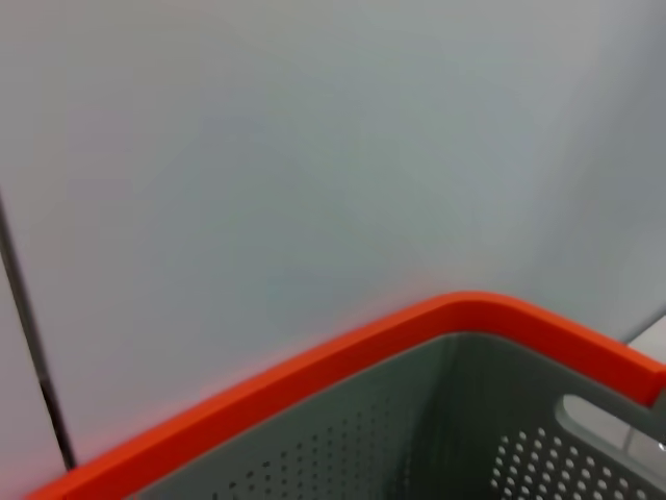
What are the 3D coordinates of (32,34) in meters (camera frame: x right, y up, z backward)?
(-0.085, 0.063, -0.185)

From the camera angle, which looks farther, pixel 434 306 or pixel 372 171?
pixel 434 306

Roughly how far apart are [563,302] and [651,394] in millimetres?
195

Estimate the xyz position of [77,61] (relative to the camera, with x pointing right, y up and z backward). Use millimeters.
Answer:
(-76, 59, -196)

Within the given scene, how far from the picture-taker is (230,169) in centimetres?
24.8

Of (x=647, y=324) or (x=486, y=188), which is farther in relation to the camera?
(x=647, y=324)

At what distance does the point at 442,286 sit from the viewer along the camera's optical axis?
38.0 cm

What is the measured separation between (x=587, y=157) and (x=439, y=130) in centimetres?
16.5

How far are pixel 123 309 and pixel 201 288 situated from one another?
3.3 centimetres

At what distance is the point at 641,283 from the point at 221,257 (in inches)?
18.80

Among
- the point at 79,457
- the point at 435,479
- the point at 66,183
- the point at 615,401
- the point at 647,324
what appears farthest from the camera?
the point at 647,324

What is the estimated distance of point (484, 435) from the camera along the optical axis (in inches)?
15.71

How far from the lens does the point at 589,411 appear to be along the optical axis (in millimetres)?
364

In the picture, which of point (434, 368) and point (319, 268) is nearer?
point (319, 268)

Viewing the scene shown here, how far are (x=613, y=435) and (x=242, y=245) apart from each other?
0.24m

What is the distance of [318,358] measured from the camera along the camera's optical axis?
1.048 feet

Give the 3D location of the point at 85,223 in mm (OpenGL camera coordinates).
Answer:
(-83, 11, -220)

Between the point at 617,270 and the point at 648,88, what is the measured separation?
0.17m

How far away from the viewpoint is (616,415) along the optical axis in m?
0.33

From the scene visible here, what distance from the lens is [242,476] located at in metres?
0.32

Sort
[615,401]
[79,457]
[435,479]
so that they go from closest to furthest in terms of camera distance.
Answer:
[79,457] < [615,401] < [435,479]

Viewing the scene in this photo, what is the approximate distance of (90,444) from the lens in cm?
26.2

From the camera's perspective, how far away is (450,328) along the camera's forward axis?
0.37 meters
